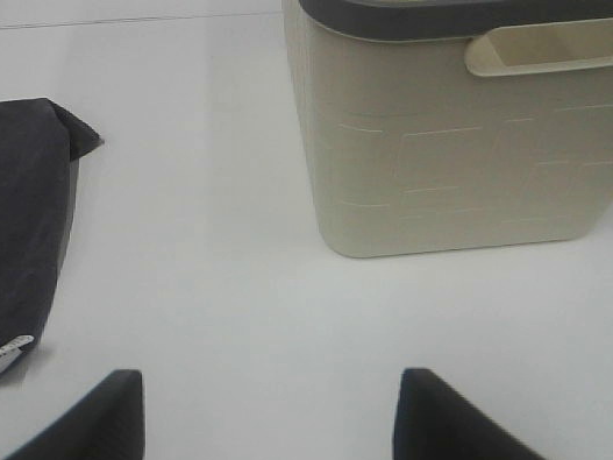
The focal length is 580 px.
[request] What's the fingertip-to-target distance if the target is the beige bin at <467, 122>?
[reply] About 9.4 inches.
